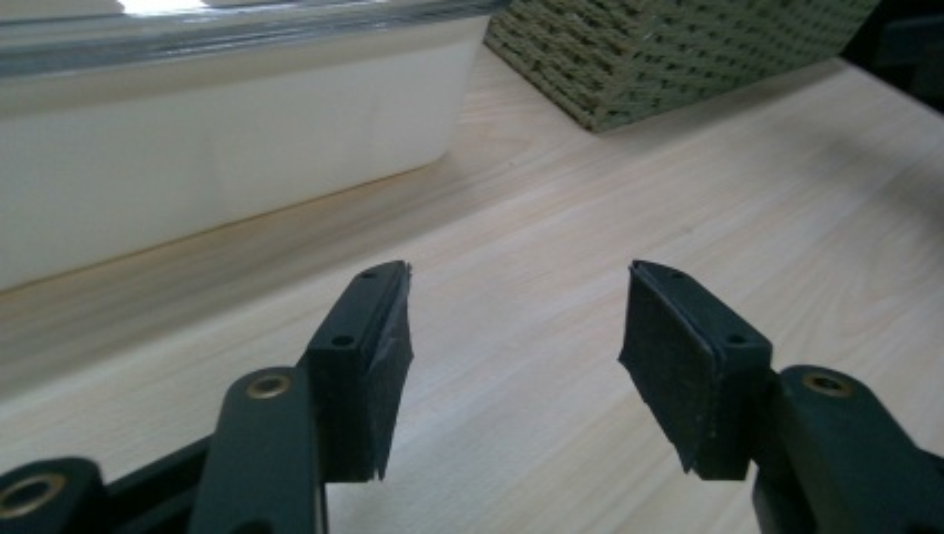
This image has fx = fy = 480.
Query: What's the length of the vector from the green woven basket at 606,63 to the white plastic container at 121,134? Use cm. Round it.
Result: Approximately 22cm.
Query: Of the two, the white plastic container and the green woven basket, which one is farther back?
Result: The green woven basket.
